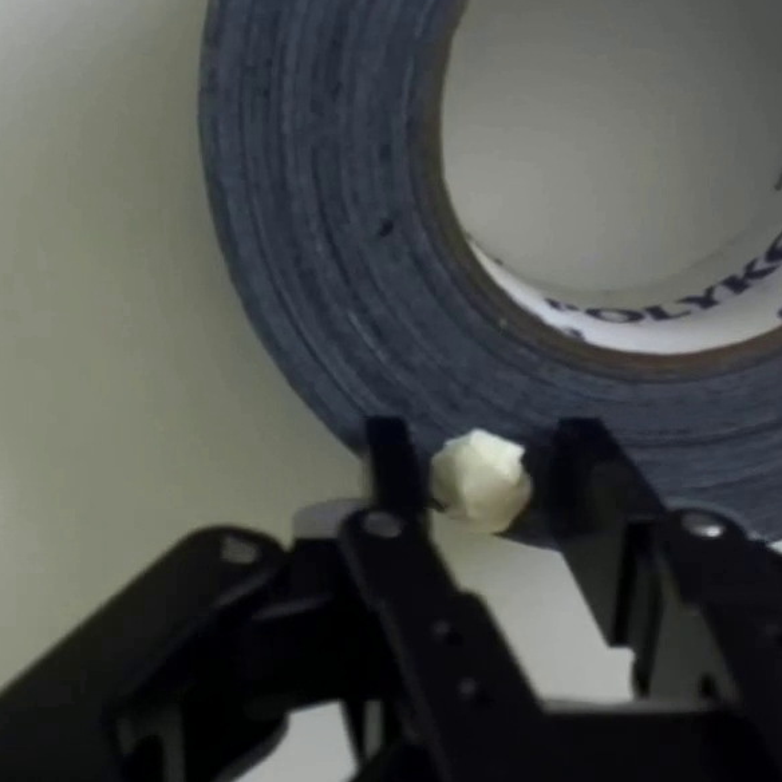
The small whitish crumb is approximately 1.8 centimetres in width.
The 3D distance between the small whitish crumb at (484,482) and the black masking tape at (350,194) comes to 5.3 centimetres.
